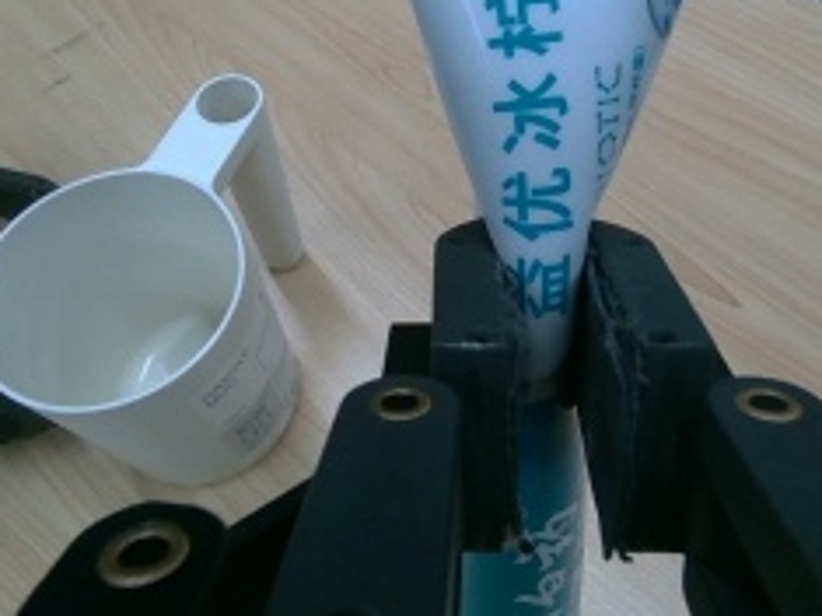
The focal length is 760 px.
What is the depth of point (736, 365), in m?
0.297
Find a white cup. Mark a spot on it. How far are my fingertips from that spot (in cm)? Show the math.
Where the fingertips would meet: pixel (531, 278), depth ≈ 11.2 cm
White cup: pixel (124, 327), depth ≈ 27.5 cm
Ahead = object depth − fingertip depth = 27.5 − 11.2 = 16.3 cm
Right of the fingertips ≈ -13.5 cm
Down from the fingertips ≈ 2.7 cm
Straight-line distance = √(ahead² + right² + down²) = √(16.3² + (-13.5)² + 2.7²) = 21.3 cm
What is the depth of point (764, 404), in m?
0.071
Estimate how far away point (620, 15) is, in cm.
7.5
